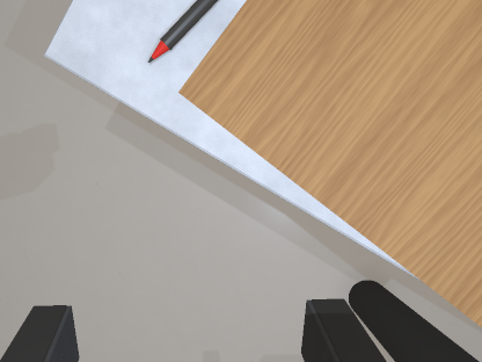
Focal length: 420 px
### wrist view, how much up or down to line the jaws with the marker near (183,24) (centimeters)? No need to be exact.
up by 8 cm

### I'm aiming for the spot at pixel (308,107): left or right from here?
right

### How far left or right should I steer the arm to line up with the spot at pixel (479,292) (centimeters)? No need to be exact.
right by 25 cm

### Suppose you drive the end effector forward by 50 cm. Would you still come up short of the marker near (183,24)?
no

